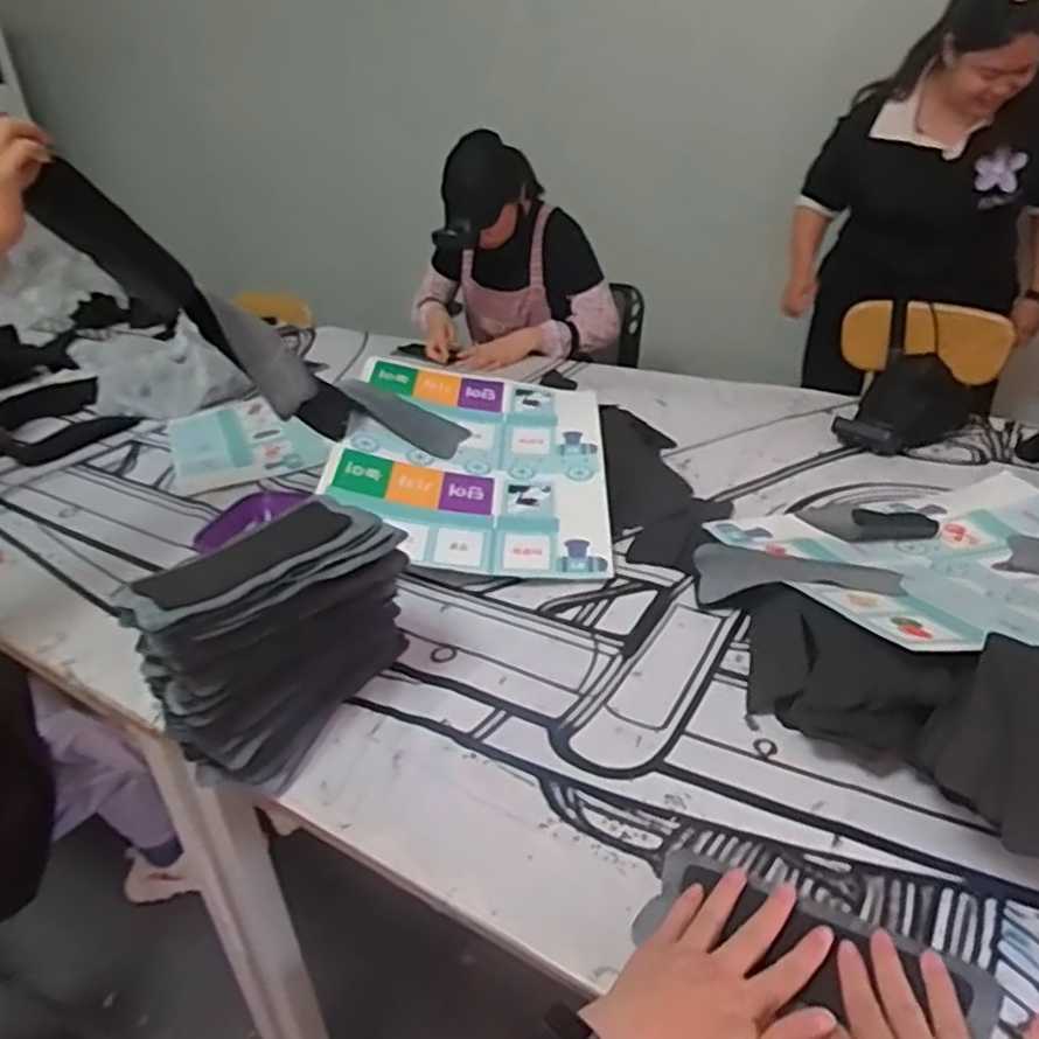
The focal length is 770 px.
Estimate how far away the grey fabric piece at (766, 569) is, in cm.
88.0
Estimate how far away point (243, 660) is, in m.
0.680
